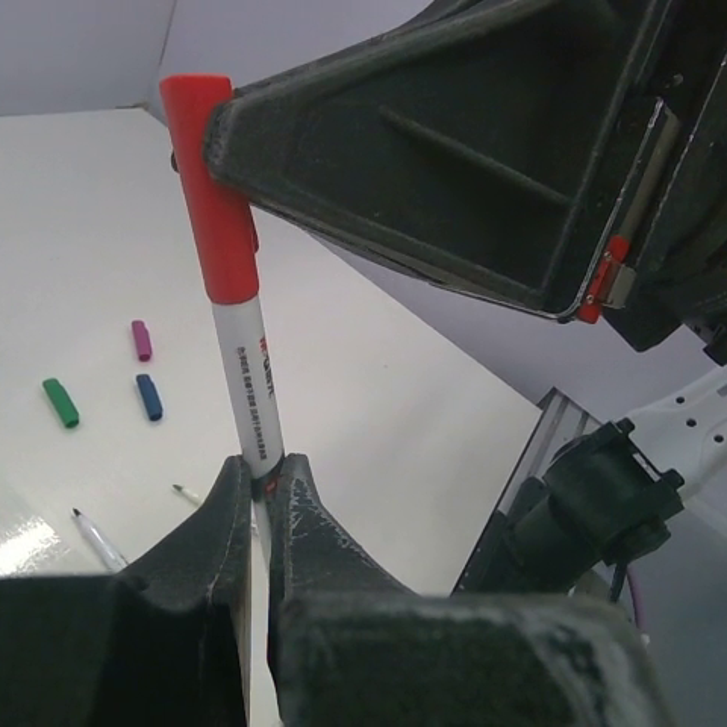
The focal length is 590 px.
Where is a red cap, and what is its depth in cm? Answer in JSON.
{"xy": [220, 212], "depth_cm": 11.1}
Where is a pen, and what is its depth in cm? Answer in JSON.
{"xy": [108, 553], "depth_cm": 36.4}
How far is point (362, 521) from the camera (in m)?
0.473
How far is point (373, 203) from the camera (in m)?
0.116
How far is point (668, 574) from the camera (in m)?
0.591
